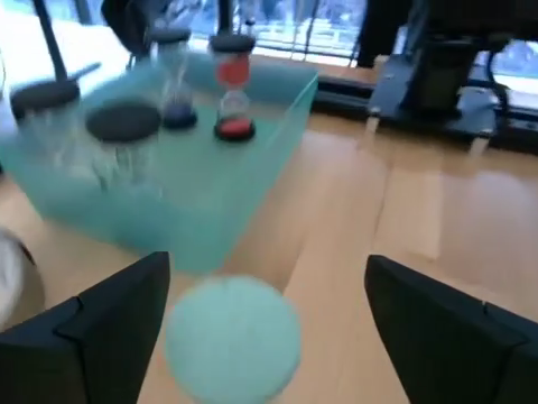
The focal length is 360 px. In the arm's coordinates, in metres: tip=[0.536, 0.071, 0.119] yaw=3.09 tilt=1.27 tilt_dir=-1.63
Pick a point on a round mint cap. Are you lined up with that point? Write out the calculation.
Round mint cap: at (231, 336)
Spot straight below the gripper: (261, 310)
Gap right in the image ~ -0.010 m
Gap up in the image ~ -0.009 m
Image right, in the arm's axes = (cos(yaw), sin(yaw)) = (cos(3.09), sin(3.09)) = (-0.999, 0.052)
Image up, in the arm's axes = (-sin(yaw), cos(yaw)) = (-0.052, -0.999)
Move = gap right * image right + gap up * image up = -0.010 * (-0.999, 0.052) + (-0.009) * (-0.052, -0.999) = (0.010, 0.008) m
Target = tip + move = (0.536, 0.071) + (0.010, 0.008) = (0.546, 0.079) m
Length of the move = sqrt(0.010**2 + 0.008**2) = 0.013 m
Lined up (within 0.02 m)? 0.013 < 0.02, so yes
